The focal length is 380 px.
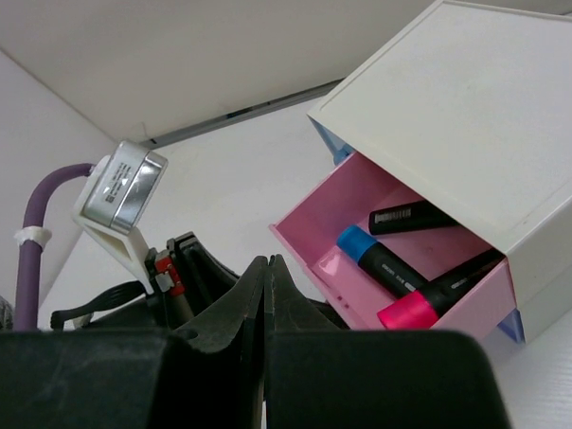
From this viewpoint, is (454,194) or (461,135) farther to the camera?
(461,135)

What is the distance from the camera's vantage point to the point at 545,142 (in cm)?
21.8

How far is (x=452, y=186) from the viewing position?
0.232 m

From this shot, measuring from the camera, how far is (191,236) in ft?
0.680

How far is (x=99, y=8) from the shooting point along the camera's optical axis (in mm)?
639

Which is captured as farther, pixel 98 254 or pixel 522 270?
pixel 98 254

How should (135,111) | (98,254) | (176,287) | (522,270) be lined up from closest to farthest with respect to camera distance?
(176,287) → (522,270) → (98,254) → (135,111)

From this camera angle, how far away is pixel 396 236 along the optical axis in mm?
321

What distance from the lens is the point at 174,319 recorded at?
0.186m

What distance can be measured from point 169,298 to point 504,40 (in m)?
0.297

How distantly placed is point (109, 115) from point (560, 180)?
0.898 metres

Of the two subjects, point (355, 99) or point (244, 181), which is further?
point (244, 181)

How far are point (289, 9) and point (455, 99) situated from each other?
0.406 metres

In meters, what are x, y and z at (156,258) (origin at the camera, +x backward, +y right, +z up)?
(-0.188, -0.065, -0.022)

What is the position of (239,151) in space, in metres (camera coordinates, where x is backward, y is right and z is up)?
(-0.693, -0.087, 0.116)

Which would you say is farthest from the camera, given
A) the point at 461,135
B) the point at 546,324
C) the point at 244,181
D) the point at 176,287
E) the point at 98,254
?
the point at 98,254

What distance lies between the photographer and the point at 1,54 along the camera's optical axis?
0.748 meters

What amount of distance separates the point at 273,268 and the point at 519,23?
289 mm

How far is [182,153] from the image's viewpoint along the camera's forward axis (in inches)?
31.69

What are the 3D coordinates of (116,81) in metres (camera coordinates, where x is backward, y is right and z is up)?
(-0.779, -0.356, 0.279)

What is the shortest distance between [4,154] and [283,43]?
0.593m

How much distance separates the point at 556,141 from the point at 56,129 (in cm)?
91.7

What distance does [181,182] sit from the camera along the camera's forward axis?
737 millimetres
